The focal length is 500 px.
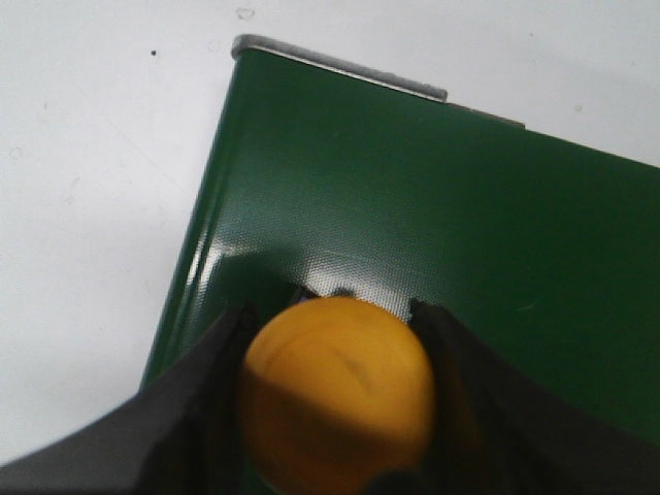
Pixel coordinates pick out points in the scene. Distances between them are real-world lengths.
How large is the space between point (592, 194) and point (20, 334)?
0.807 feet

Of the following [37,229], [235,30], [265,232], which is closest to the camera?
[265,232]

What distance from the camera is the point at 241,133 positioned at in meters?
0.178

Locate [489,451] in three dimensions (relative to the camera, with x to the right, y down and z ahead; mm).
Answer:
(25, 35, 79)

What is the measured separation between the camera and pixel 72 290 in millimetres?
231

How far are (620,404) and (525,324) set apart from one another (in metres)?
0.045

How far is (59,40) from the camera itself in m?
0.242

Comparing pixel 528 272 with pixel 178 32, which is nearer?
pixel 528 272

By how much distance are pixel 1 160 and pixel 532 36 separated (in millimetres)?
271

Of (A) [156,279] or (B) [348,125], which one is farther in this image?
(A) [156,279]

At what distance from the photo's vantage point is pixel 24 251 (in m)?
0.230

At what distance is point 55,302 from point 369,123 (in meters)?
0.162

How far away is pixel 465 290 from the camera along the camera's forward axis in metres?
0.182

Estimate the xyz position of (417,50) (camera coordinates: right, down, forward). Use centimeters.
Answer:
(4.5, -9.1, 26.4)

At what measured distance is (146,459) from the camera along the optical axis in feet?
0.207

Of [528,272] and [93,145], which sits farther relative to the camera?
[93,145]

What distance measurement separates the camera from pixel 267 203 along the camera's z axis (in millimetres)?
177

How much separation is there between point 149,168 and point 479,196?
0.152 metres

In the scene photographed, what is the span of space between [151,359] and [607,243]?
169mm

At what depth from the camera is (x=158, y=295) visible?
0.770ft

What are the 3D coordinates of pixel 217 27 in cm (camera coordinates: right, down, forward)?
(-5.6, -9.8, 25.2)

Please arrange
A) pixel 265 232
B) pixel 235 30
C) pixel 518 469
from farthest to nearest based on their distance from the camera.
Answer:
pixel 235 30
pixel 265 232
pixel 518 469

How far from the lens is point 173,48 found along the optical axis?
0.815 feet
